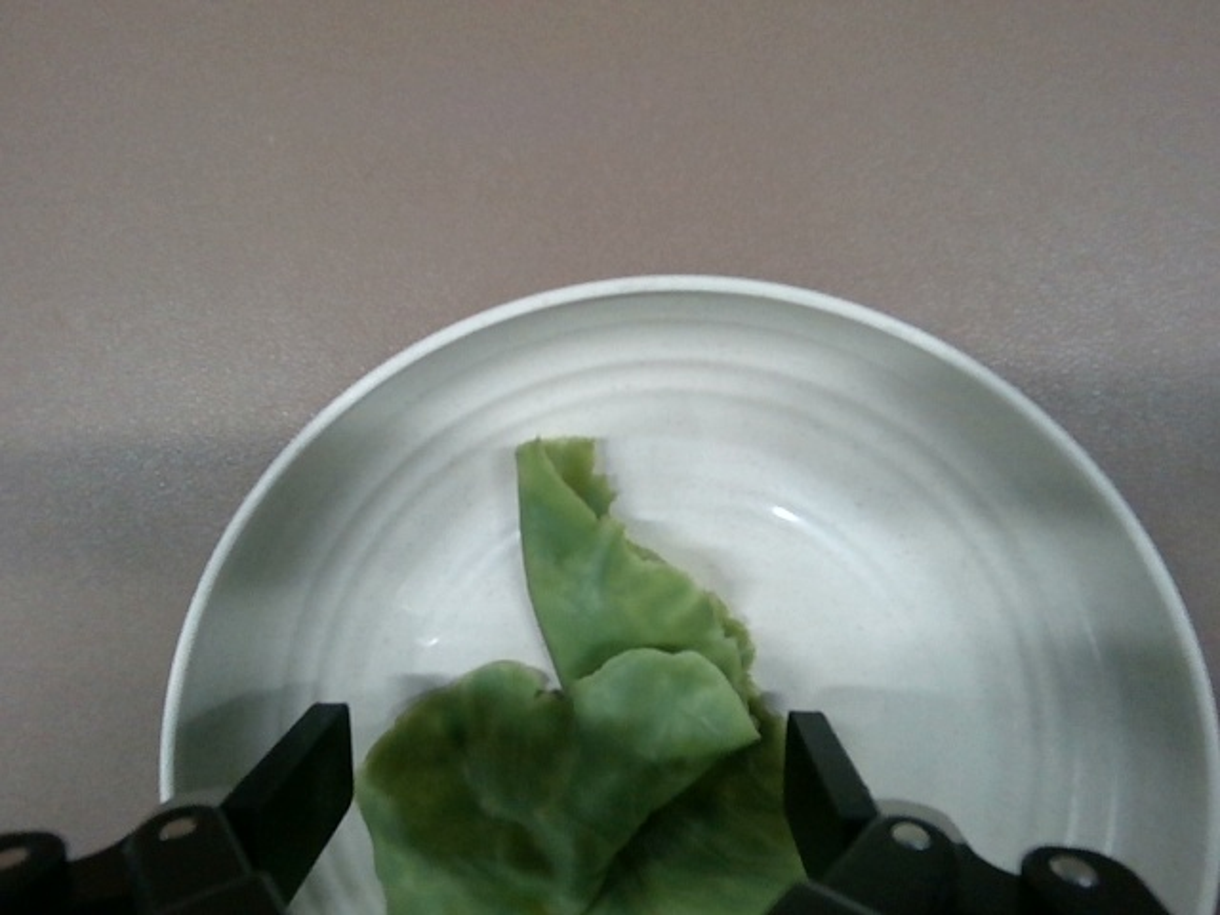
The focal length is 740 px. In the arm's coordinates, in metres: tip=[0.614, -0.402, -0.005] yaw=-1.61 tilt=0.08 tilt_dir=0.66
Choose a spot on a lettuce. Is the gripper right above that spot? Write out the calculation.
Lettuce: pixel (593, 765)
Going straight down, the gripper lands at: (569, 745)
Error right in the image: about 0.007 m
Error up in the image: about 0.005 m, ignoring height (the point only appears below the landing spot because of the viewpoint)
Image right, in the arm's axes = (cos(yaw), sin(yaw)) = (cos(-1.61), sin(-1.61)) = (-0.039, -0.999)
Image up, in the arm's axes = (-sin(yaw), cos(yaw)) = (0.999, -0.039)
Move = error right * image right + error up * image up = 0.007 * (-0.039, -0.999) + 0.005 * (0.999, -0.039) = (0.005, -0.007) m
Goal = tip + move = (0.614, -0.402) + (0.005, -0.007) = (0.619, -0.409) m
Distance to move = sqrt(0.005^2 + (-0.007)^2) = 0.009 m
Lined up (within 0.02 m)? 0.009 < 0.02, so yes
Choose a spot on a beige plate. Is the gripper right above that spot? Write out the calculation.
Beige plate: pixel (915, 439)
Going straight down, the gripper lands at: (569, 745)
Error right in the image: about 0.069 m
Error up in the image: about 0.067 m
Image right, in the arm's axes = (cos(yaw), sin(yaw)) = (cos(-1.61), sin(-1.61)) = (-0.039, -0.999)
Image up, in the arm's axes = (-sin(yaw), cos(yaw)) = (0.999, -0.039)
Move = error right * image right + error up * image up = 0.069 * (-0.039, -0.999) + 0.067 * (0.999, -0.039) = (0.064, -0.072) m
Goal = tip + move = (0.614, -0.402) + (0.064, -0.072) = (0.678, -0.474) m
Distance to move = sqrt(0.064^2 + (-0.072)^2) = 0.096 m
Lined up (within 0.02 m)? 0.096 >= 0.02, so no
